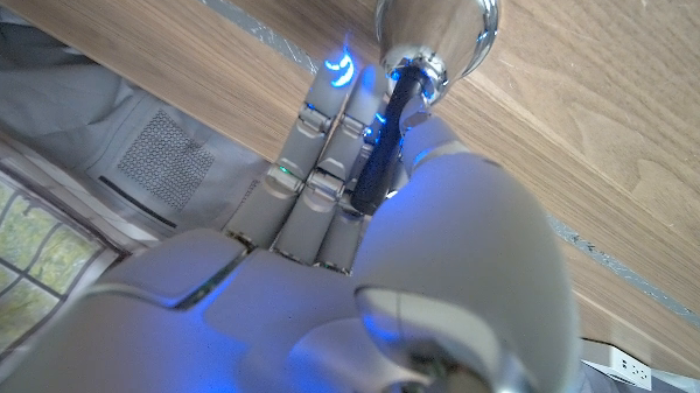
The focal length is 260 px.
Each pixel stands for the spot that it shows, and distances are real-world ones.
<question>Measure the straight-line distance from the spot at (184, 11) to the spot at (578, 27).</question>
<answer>30.4 cm</answer>
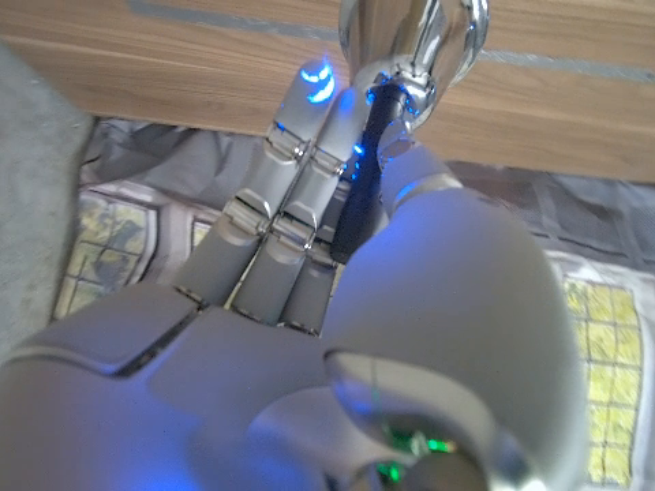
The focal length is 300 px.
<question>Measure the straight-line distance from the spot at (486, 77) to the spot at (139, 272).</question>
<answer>60.7 cm</answer>
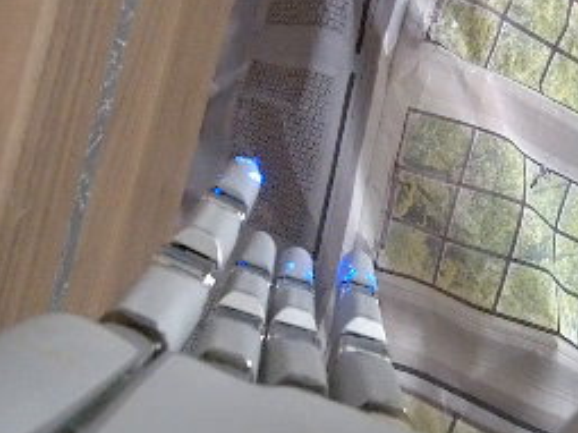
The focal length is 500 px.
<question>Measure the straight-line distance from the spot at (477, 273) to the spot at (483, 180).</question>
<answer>8.9 cm</answer>
